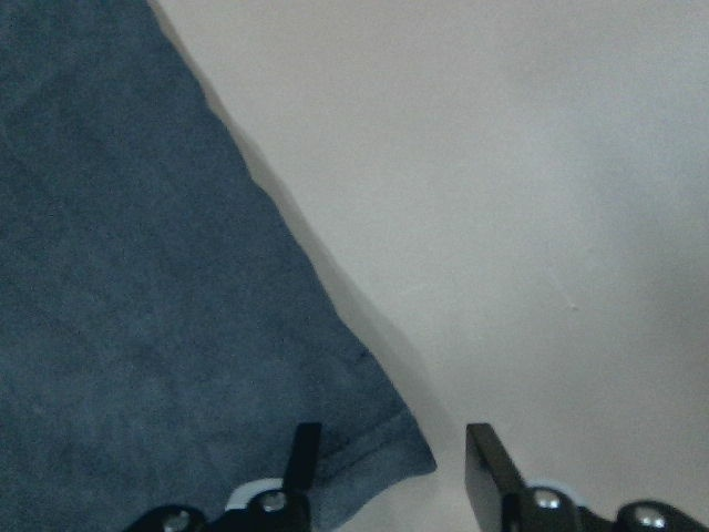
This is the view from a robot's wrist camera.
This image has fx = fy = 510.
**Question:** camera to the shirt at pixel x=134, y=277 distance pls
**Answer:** The shirt at pixel x=134, y=277 sits about 17.7 cm away.

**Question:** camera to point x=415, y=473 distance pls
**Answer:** Point x=415, y=473 sits about 17.1 cm away.

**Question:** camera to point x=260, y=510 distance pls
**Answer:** Point x=260, y=510 sits about 10.9 cm away.

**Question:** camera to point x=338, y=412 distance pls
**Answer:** Point x=338, y=412 sits about 17.2 cm away.

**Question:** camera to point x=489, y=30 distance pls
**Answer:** Point x=489, y=30 sits about 19.0 cm away.

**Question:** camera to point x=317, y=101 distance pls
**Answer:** Point x=317, y=101 sits about 18.6 cm away.

